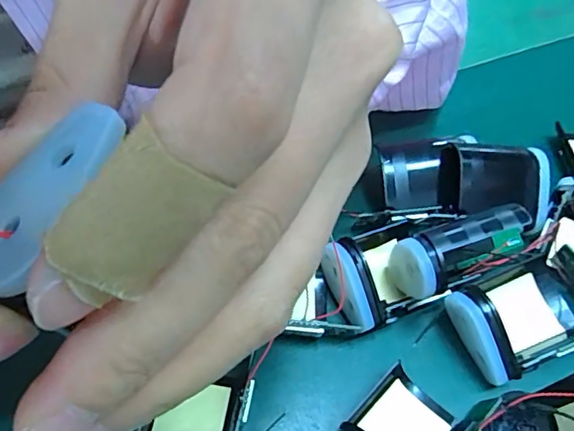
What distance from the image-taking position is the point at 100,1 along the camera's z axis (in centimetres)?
10.7

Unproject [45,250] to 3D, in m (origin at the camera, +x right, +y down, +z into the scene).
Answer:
(-0.033, 0.005, 0.067)

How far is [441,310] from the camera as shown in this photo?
0.685ft

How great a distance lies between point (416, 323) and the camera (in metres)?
0.208

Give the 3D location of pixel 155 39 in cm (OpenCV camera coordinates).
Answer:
(-2.8, -3.6, 11.2)

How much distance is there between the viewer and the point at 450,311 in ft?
0.666

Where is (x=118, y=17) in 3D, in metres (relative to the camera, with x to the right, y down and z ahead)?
(-0.034, -0.038, 0.106)

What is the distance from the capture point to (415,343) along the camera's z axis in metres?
0.203

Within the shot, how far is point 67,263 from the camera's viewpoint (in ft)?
0.219

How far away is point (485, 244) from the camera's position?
0.217 m

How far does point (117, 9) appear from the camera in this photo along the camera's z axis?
0.106 m

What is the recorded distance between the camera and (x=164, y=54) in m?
0.113
